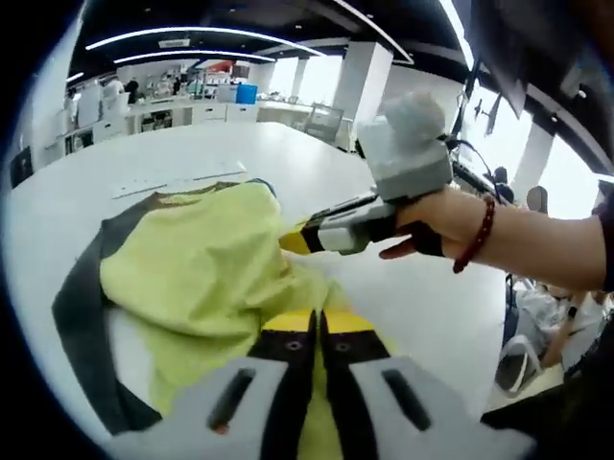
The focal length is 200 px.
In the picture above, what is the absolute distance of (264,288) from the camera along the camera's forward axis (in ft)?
0.534

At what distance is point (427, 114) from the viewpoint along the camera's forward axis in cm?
10.8

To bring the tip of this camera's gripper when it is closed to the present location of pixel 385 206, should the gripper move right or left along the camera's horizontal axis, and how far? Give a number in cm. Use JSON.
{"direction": "right", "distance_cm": 5.5}

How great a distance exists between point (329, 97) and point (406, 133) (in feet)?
17.934

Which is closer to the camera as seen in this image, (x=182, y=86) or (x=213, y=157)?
(x=213, y=157)

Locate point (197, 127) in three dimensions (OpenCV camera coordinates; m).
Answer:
(-0.500, -0.412, 0.674)

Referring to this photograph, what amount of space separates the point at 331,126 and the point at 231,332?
2.830 metres

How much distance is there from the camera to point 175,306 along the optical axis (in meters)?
0.128

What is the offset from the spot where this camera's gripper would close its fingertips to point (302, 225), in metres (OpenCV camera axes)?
(-0.010, -0.050, 0.067)

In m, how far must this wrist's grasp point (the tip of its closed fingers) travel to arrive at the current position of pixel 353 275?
0.125

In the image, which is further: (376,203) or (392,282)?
(392,282)

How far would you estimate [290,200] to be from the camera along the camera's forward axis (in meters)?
0.349

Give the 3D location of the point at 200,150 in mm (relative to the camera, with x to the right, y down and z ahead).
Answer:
(-313, -204, 462)

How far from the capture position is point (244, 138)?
62.1 cm

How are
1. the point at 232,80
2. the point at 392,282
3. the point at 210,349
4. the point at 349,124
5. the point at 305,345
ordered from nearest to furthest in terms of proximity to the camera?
the point at 305,345
the point at 210,349
the point at 392,282
the point at 349,124
the point at 232,80

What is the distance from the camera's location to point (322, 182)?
0.443m

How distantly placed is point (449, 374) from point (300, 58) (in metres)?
7.089

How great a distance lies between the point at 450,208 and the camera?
123mm

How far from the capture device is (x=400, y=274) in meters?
0.258

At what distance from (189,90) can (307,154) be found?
5771 mm

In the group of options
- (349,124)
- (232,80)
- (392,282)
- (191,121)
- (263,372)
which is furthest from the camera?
(232,80)

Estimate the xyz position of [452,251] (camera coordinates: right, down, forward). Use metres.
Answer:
(0.117, 0.022, 0.143)

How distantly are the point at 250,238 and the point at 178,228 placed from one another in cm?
11.4

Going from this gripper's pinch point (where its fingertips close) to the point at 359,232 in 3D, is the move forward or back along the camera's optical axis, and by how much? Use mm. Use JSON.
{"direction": "forward", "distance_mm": 32}

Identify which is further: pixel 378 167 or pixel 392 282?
pixel 392 282

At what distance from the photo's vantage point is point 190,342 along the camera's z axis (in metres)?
0.116

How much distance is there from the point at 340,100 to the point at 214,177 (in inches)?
175.24
